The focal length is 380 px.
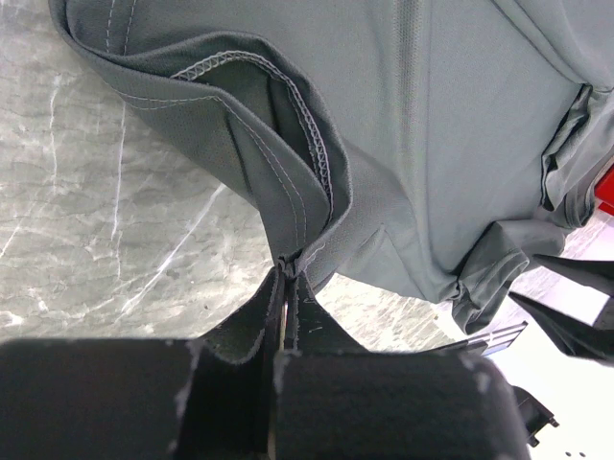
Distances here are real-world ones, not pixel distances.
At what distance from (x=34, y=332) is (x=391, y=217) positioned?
21.8 centimetres

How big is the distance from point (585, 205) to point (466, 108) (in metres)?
0.347

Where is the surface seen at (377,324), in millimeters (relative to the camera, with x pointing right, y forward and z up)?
(73, 380, -93)

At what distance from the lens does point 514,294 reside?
1.255 feet

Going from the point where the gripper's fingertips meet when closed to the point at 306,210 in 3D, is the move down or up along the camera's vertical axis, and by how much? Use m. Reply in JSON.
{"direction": "up", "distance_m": 0.027}

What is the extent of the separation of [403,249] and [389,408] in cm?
28.2

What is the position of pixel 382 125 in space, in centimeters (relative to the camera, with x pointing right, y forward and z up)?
(4.5, 21.8, 6.2)

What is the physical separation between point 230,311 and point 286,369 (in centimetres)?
22.2

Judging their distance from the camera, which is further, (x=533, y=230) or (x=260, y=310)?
(x=533, y=230)

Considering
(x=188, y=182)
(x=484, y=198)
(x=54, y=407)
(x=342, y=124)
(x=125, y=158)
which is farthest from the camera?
(x=484, y=198)

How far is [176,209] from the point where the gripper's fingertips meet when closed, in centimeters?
7.0

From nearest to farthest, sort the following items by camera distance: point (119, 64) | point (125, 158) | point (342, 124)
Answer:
1. point (119, 64)
2. point (125, 158)
3. point (342, 124)

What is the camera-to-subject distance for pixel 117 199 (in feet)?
0.528

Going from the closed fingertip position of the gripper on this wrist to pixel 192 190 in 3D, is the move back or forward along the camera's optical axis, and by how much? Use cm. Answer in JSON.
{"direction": "forward", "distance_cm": 2.8}

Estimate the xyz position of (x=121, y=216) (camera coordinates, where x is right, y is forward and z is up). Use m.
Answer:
(-0.082, 0.166, 0.007)

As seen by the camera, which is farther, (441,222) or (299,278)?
(441,222)

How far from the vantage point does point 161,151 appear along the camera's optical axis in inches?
6.25

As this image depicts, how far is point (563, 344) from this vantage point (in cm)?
36.1

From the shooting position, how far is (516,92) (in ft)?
0.882

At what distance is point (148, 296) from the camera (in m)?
0.201

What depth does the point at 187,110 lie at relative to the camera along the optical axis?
0.475 feet

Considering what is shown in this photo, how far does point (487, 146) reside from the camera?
289 millimetres

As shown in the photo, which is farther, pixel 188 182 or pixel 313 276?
pixel 313 276

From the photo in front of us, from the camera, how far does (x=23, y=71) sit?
4.69 inches

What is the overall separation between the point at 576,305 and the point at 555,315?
1.646ft

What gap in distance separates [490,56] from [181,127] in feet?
0.644

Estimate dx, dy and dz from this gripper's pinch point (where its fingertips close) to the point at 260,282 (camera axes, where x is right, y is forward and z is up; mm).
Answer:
(-23, 94, -15)
